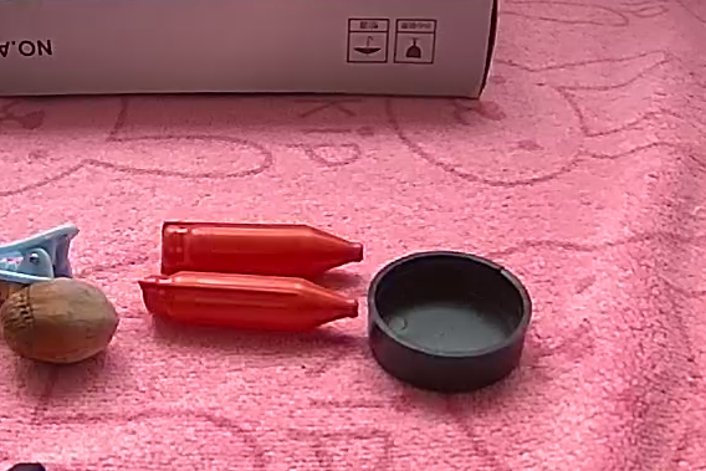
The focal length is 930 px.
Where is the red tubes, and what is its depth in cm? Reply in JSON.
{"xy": [251, 281], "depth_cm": 19.6}
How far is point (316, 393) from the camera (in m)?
0.184
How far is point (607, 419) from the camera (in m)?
0.179
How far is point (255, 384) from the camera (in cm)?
18.5
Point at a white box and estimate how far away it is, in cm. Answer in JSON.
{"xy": [77, 51], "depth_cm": 26.7}
